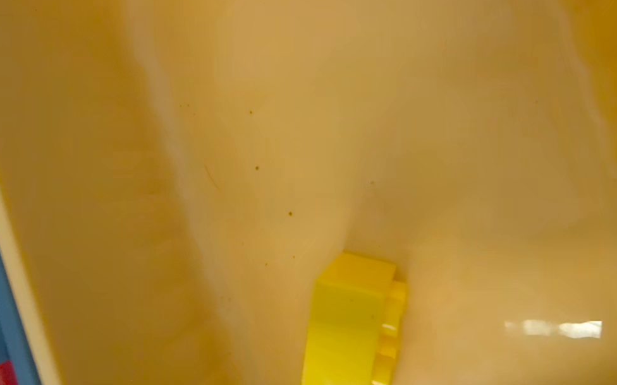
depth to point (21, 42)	4.8 inches
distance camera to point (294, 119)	5.8 inches
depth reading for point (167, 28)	6.2 inches
